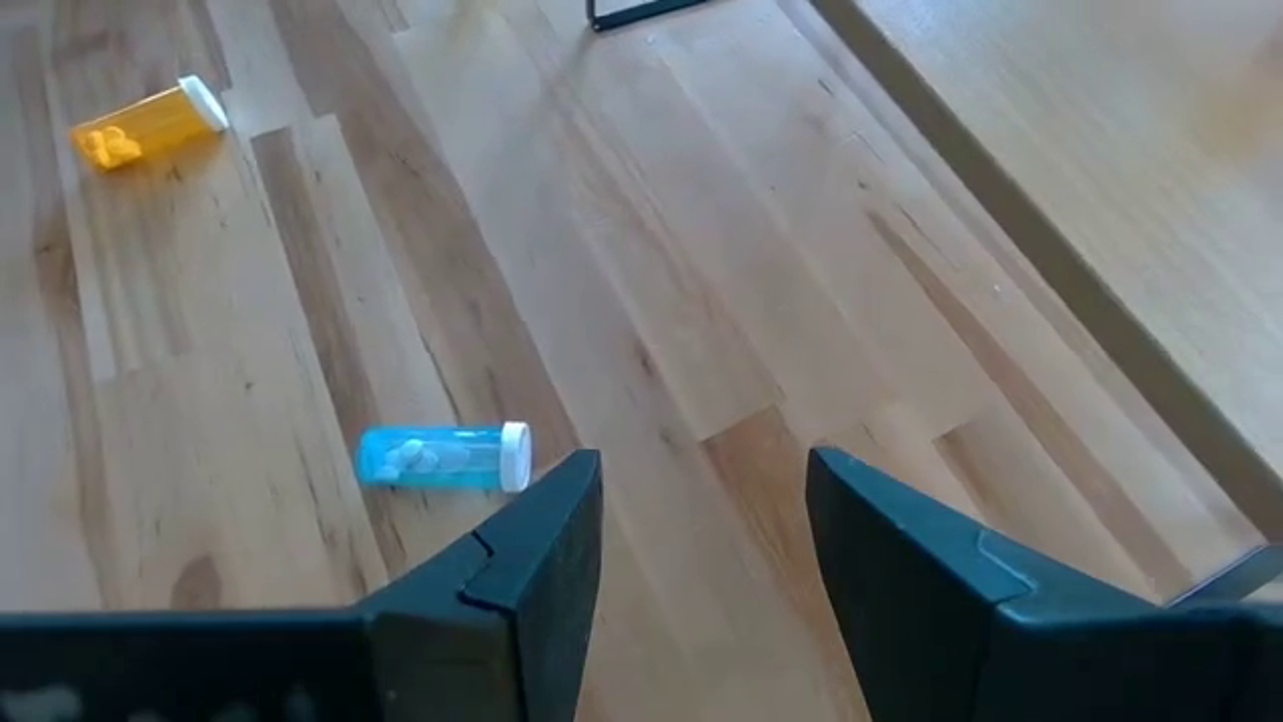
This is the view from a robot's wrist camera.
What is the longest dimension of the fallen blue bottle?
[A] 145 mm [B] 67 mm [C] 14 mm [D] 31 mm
[B]
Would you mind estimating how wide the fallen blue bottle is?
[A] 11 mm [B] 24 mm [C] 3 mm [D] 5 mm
[B]
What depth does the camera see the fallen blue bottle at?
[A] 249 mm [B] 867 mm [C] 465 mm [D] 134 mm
[A]
